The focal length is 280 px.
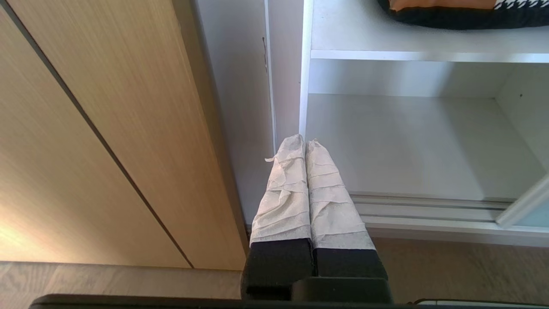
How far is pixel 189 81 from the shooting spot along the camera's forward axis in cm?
26.8

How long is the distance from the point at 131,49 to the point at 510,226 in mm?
1050

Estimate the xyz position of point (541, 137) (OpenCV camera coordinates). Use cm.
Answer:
(77.1, -6.5, 79.2)

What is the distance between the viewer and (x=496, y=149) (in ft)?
3.144

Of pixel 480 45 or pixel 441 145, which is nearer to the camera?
pixel 480 45

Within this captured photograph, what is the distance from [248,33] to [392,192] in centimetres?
70.6

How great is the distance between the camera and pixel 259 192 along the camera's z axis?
659mm

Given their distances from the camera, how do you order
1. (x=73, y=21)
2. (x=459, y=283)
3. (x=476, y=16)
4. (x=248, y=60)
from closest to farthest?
(x=73, y=21) → (x=248, y=60) → (x=476, y=16) → (x=459, y=283)

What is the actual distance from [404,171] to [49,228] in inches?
37.00

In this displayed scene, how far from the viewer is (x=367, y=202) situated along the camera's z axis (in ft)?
2.773

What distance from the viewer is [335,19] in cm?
58.2

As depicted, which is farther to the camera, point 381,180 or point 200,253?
point 381,180

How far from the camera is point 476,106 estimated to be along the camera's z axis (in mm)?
1052

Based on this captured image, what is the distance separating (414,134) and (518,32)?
1.615 ft

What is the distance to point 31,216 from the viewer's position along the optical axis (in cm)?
46.5

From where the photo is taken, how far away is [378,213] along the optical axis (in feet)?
2.695

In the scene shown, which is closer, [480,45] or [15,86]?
[15,86]

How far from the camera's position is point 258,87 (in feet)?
1.341

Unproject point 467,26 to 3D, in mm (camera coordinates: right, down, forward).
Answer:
(377, -259, 535)

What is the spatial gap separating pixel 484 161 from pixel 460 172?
112 millimetres

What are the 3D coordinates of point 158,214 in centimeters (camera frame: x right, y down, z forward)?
(-19.1, 9.1, 45.5)

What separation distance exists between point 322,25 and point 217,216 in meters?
0.428

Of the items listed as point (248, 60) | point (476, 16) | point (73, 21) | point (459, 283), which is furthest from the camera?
point (459, 283)
